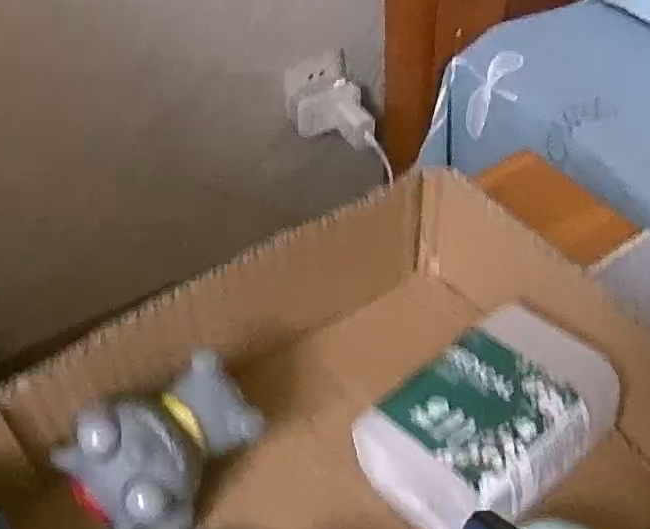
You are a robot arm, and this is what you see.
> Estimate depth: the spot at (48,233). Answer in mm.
845 mm.
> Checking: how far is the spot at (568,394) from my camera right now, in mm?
248 mm.
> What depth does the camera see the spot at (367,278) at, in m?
0.340 m.
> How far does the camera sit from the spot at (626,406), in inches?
10.9 in.
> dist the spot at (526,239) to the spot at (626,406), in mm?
78 mm.
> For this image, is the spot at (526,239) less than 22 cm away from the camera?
No.
